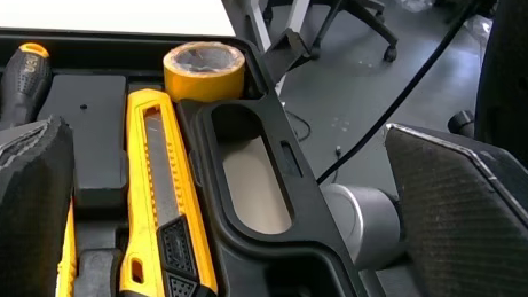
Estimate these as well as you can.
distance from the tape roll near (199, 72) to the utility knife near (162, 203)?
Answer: 85 millimeters.
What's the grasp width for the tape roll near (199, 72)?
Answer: 45 millimeters.
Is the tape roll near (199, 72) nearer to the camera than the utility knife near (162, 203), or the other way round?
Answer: The utility knife.
